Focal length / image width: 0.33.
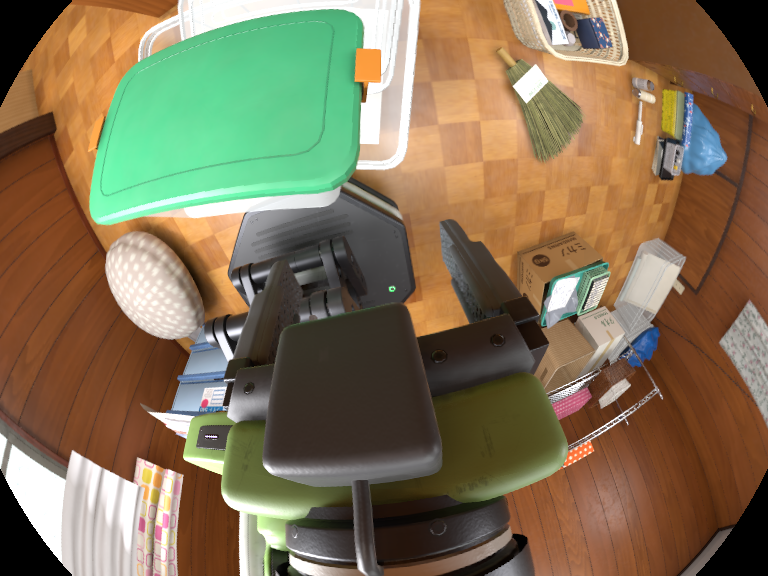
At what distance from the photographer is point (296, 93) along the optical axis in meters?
0.190

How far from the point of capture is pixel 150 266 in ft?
2.079

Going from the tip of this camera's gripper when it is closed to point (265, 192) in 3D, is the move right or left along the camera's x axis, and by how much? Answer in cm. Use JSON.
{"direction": "left", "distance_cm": 9.8}

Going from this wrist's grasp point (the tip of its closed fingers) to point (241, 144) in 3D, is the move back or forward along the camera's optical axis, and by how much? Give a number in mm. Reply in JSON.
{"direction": "forward", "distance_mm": 35}

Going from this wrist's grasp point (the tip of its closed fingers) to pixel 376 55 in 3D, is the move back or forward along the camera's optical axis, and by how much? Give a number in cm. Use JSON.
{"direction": "forward", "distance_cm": 3.1}

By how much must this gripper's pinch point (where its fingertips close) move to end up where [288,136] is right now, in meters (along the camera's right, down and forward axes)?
(-0.077, -0.122, 0.040)

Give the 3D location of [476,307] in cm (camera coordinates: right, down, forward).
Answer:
(4.1, 0.9, 10.8)

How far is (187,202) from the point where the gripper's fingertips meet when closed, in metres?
0.204

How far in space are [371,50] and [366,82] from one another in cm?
4.7

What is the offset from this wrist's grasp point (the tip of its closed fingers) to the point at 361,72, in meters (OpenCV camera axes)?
(-0.011, -0.195, 0.033)

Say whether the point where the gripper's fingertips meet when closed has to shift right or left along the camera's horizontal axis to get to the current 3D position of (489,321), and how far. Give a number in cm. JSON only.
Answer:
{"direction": "right", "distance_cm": 4.3}

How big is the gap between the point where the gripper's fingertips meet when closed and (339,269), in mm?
361

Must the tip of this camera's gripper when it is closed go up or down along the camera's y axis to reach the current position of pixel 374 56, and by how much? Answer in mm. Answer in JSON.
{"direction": "up", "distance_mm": 221}

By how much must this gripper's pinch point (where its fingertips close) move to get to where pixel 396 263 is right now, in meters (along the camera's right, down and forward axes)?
(0.045, -0.047, 0.527)

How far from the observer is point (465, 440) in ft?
0.159

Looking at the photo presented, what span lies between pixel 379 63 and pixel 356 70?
0.085 feet

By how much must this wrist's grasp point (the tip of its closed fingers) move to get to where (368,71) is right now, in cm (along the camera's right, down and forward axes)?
(-0.4, -19.7, 3.4)

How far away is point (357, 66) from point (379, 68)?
0.022 m

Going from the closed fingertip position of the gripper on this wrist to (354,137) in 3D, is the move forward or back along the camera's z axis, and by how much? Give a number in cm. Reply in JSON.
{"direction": "forward", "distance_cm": 5.0}

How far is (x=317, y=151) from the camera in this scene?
0.666ft
